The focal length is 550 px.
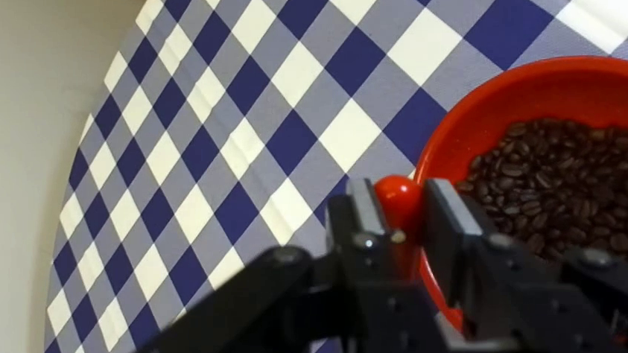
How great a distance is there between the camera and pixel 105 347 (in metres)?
0.592

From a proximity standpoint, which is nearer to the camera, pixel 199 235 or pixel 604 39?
pixel 604 39

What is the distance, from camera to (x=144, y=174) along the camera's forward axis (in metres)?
0.585

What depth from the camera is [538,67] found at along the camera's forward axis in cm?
29.6

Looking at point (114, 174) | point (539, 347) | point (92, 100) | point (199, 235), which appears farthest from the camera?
point (92, 100)

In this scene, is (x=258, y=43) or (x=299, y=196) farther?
(x=258, y=43)

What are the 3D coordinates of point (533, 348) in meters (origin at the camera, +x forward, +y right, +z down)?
(0.093, 0.036, 0.028)

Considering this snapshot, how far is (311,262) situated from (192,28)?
491 millimetres

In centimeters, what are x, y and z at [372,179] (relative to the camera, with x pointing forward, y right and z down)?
(40.9, 4.3, 0.2)

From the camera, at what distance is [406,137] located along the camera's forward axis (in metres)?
0.396

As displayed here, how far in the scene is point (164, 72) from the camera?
0.583 metres

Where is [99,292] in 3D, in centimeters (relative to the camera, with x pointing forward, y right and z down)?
(61.1, -24.1, 13.0)

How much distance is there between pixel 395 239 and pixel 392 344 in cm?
7.3

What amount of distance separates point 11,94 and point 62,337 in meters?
0.440

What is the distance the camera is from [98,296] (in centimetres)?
61.2

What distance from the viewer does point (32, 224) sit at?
816 millimetres

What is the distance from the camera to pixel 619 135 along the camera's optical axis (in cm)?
30.0

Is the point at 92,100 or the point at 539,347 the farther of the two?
the point at 92,100

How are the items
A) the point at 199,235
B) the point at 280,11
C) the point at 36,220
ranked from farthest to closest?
the point at 36,220 > the point at 199,235 > the point at 280,11

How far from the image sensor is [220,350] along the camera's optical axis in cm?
9.3

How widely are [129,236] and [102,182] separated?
0.091 metres

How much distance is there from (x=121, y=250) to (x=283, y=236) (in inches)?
9.22

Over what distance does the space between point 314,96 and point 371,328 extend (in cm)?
37.0
